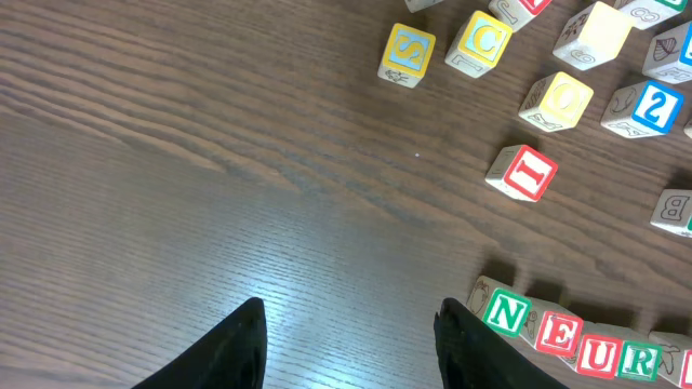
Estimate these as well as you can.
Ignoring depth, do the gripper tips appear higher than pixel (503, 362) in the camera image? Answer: yes
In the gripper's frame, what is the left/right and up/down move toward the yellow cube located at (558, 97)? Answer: right: 0.145 metres, up: 0.027 metres
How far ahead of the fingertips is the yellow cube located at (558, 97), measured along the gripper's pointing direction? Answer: 0.174 metres
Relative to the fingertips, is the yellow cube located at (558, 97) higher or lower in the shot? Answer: higher
